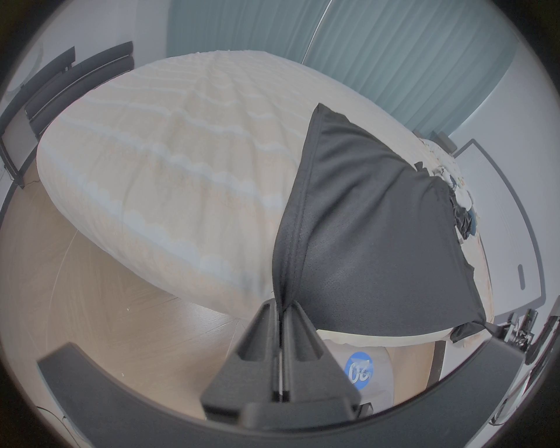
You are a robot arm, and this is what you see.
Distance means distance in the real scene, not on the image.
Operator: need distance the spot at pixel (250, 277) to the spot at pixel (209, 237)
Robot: 1.8 in
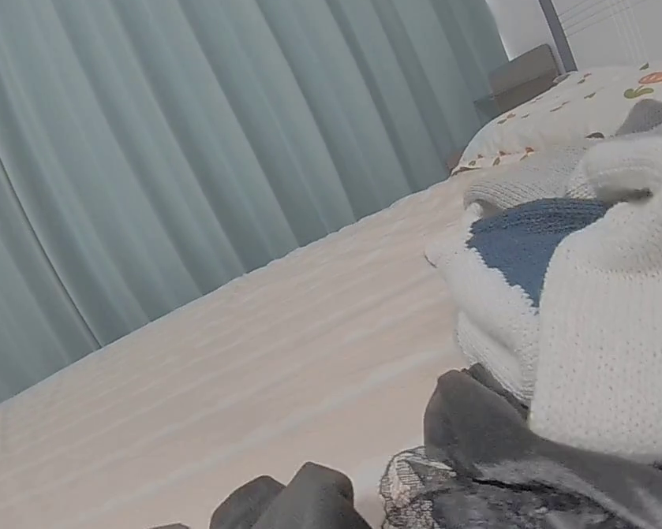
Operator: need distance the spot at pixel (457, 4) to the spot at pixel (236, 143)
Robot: 35.7 in
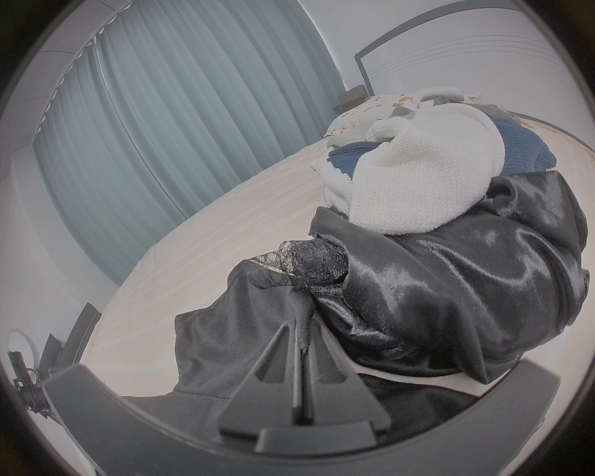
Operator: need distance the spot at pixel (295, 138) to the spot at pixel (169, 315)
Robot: 53.3 in
